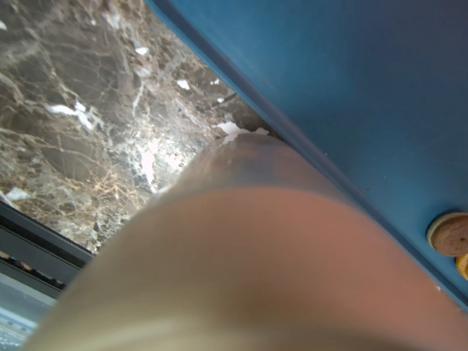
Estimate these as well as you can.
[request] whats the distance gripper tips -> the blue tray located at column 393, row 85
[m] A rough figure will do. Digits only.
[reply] 0.13
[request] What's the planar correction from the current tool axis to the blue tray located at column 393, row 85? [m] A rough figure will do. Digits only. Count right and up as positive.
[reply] [0.08, 0.08]
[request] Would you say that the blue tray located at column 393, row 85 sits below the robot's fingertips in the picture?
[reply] no
